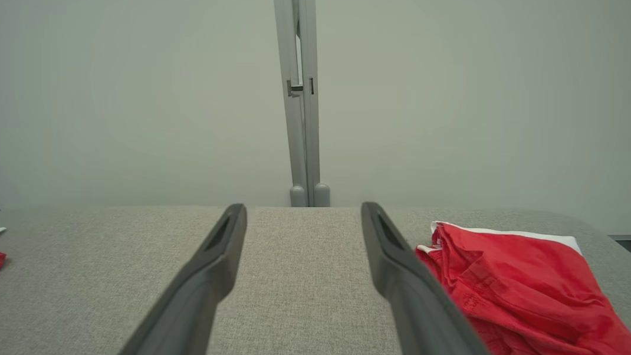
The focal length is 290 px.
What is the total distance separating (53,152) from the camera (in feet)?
2.114

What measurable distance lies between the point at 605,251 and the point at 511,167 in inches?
13.81

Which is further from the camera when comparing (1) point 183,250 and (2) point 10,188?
(2) point 10,188

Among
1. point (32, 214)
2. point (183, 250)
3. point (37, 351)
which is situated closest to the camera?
point (37, 351)

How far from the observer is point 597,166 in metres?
0.644

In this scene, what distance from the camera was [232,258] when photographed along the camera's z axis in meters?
0.084

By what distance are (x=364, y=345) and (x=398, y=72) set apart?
19.39 inches

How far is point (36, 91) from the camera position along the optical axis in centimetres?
57.5

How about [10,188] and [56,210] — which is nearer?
[56,210]

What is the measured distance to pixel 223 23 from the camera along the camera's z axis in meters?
0.537

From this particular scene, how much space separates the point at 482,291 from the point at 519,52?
0.492m

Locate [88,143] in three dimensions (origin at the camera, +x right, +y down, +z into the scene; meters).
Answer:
(-0.531, -0.082, 0.636)

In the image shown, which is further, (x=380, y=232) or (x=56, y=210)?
(x=56, y=210)

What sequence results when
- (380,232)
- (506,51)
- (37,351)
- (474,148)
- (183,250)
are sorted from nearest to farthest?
(380,232)
(37,351)
(183,250)
(506,51)
(474,148)

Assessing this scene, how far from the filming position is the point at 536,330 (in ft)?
0.661

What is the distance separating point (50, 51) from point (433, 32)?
0.745m

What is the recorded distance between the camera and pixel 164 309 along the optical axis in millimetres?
63

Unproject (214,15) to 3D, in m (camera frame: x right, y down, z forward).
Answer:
(-0.187, -0.301, 0.529)

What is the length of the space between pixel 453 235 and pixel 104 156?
74.3 centimetres

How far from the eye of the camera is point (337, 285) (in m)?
0.288

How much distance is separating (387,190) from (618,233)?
1.949 feet

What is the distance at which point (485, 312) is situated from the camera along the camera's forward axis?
0.205 metres

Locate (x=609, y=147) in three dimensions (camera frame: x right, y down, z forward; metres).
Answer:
(0.606, -0.061, 0.620)
